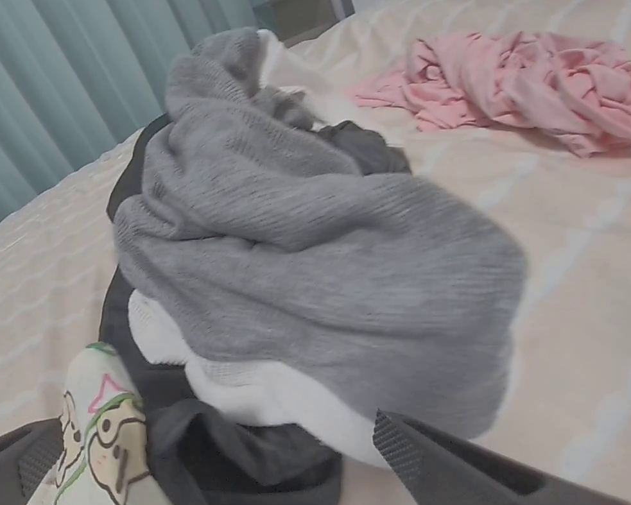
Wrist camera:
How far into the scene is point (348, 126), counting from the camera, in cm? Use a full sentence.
The distance between the camera and point (348, 126) comes out to 27.3 cm.
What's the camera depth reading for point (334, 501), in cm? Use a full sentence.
The camera is separated from point (334, 501) by 13.0 cm.
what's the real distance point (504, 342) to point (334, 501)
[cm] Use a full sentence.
The Euclidean distance from point (504, 342) to point (334, 501) measures 9.6 cm.
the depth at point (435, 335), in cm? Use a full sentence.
From the viewpoint of this photo, point (435, 335) is 12.5 cm away.
